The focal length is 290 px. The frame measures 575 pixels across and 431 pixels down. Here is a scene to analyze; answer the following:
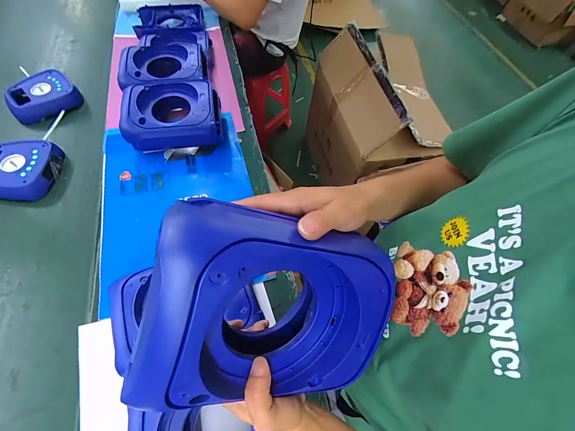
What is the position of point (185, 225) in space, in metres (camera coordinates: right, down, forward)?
(-0.074, 0.007, 0.204)

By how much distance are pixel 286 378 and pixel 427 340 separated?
13.4 centimetres

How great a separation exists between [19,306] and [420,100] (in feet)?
4.607

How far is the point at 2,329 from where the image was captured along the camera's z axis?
48.8 centimetres

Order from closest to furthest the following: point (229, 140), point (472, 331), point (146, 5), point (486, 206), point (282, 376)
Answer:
point (472, 331), point (486, 206), point (282, 376), point (229, 140), point (146, 5)

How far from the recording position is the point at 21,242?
57.9 cm

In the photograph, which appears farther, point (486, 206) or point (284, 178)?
point (284, 178)

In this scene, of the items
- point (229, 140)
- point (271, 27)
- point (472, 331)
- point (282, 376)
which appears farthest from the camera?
point (271, 27)

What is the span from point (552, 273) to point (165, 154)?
73.0cm

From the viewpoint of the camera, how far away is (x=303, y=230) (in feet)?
0.772

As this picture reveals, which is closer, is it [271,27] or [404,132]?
[404,132]

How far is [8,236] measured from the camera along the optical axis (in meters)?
0.587

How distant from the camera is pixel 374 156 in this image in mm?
1066

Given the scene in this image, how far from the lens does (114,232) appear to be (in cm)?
59.1

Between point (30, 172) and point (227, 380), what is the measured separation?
686mm

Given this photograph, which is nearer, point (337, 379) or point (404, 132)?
point (337, 379)

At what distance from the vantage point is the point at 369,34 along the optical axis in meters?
2.200

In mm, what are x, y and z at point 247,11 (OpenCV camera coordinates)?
(-146, -718, 1034)

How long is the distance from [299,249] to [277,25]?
1193 millimetres

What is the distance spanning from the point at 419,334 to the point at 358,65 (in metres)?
1.430

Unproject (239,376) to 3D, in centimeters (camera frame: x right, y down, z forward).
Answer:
(-4.6, 15.2, 26.6)

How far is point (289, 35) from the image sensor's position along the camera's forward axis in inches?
48.44

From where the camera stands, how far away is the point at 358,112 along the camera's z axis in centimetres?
109.3
